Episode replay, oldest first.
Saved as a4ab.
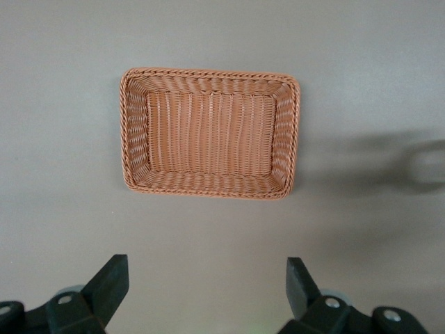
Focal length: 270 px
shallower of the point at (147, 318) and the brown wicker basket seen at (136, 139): the brown wicker basket seen at (136, 139)
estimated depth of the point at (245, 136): 58 centimetres
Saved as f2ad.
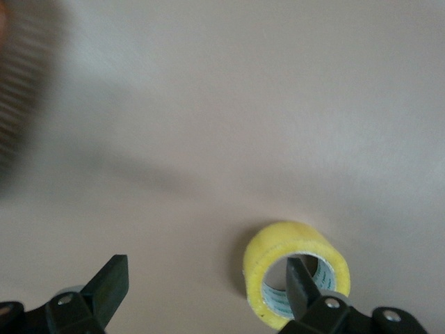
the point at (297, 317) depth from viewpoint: 12 centimetres
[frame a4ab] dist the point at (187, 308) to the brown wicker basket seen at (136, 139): 43 centimetres
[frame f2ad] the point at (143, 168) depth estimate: 30 centimetres
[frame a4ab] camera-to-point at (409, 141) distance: 58 centimetres
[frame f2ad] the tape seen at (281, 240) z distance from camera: 28 centimetres
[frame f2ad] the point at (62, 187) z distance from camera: 30 centimetres
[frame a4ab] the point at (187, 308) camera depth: 67 centimetres
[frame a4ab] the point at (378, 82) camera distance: 56 centimetres
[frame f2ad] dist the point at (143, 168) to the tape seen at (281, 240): 17 centimetres
